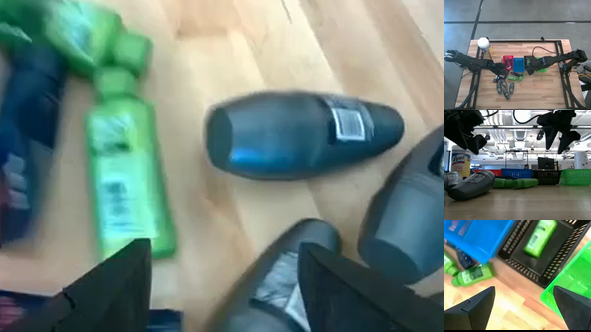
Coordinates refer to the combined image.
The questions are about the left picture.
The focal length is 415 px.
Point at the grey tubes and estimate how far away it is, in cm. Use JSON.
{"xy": [300, 138], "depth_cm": 19.5}
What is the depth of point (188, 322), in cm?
19.9
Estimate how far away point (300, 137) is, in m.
0.195
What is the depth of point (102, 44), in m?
0.214
